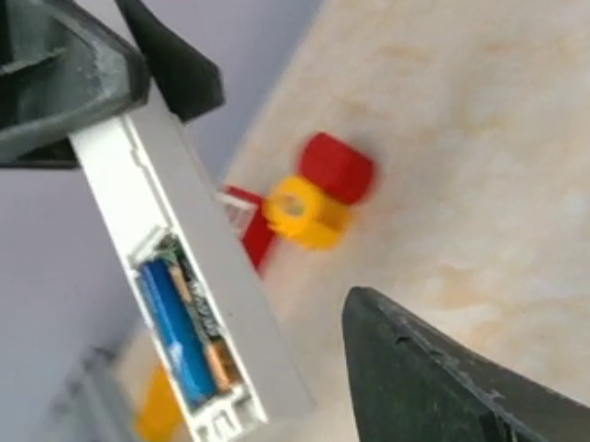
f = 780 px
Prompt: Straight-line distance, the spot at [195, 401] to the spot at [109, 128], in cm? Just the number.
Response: 8.4

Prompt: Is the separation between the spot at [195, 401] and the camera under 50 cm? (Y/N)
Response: Y

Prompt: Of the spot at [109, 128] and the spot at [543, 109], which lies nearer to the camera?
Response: spot at [109, 128]

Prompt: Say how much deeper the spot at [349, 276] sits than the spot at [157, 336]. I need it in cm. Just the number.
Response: 33.4

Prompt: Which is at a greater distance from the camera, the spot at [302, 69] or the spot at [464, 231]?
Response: spot at [302, 69]

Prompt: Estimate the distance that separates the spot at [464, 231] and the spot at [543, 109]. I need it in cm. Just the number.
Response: 8.5

